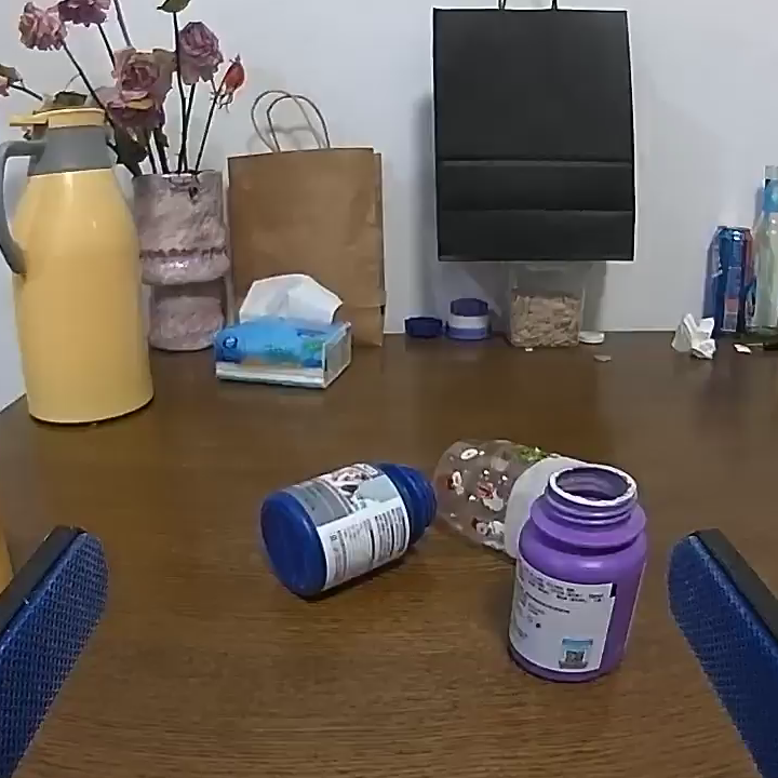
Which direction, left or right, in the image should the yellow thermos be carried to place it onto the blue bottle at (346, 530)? right
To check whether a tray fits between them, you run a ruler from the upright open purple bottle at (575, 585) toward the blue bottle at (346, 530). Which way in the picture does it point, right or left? left
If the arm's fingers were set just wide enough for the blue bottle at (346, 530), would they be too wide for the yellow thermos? no
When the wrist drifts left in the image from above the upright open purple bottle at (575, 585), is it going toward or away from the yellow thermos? toward
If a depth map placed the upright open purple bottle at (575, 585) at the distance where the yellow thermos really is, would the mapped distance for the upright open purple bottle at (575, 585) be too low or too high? too high
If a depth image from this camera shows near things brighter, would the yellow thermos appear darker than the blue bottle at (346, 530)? yes
